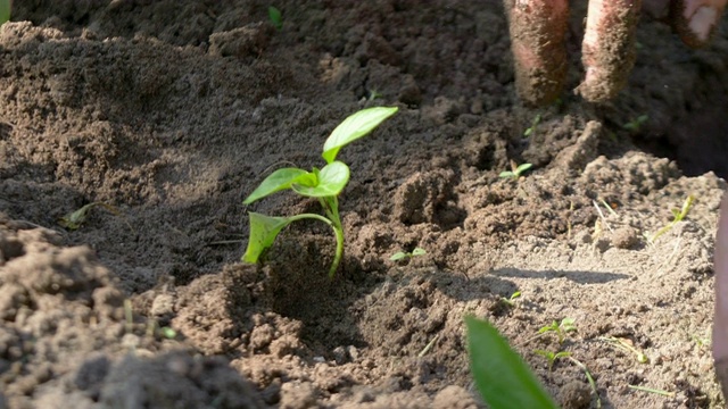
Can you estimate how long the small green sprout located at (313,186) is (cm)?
7.1
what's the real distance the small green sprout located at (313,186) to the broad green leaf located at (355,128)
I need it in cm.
2.5
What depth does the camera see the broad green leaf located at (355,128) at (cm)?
44.7
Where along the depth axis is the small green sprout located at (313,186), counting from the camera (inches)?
17.8
